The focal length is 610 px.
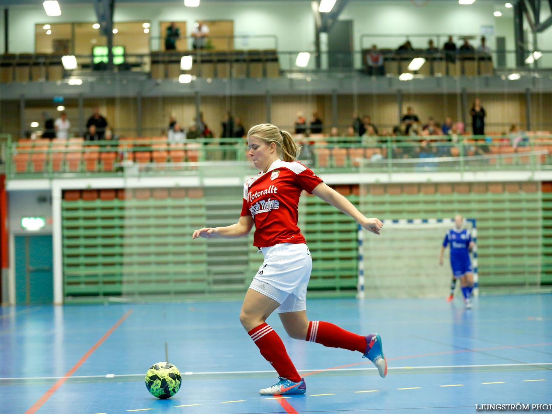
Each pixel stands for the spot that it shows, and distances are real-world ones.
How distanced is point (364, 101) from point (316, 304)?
528 inches

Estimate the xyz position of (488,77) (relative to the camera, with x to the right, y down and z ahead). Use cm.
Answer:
(894, -545, 2537)

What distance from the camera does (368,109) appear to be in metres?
27.7

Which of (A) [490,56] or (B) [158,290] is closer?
(B) [158,290]

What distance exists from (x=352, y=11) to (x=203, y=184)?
45.9 feet

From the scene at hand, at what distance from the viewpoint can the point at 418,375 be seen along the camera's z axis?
5.60 meters

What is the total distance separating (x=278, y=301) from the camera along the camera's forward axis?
4.42m

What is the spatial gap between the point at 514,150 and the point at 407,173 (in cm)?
358

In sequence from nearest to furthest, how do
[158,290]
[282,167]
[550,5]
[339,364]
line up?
[282,167], [339,364], [158,290], [550,5]

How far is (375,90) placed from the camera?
25.9 meters

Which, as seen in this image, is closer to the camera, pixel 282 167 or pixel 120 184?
pixel 282 167

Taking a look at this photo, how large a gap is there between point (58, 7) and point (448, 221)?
13725mm

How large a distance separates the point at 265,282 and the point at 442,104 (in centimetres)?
2518

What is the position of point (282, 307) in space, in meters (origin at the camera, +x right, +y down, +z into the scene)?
(0.05, 0.76, 4.63)

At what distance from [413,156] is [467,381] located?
49.9ft

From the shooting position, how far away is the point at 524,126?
90.9ft

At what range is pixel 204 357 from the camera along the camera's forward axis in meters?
7.21

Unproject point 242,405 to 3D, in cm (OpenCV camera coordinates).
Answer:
(-25, 145, 444)

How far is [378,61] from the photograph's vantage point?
83.1ft

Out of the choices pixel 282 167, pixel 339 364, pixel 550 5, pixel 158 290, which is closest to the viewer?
pixel 282 167

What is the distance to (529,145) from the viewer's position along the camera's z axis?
1994 centimetres

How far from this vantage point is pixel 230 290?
1936 cm
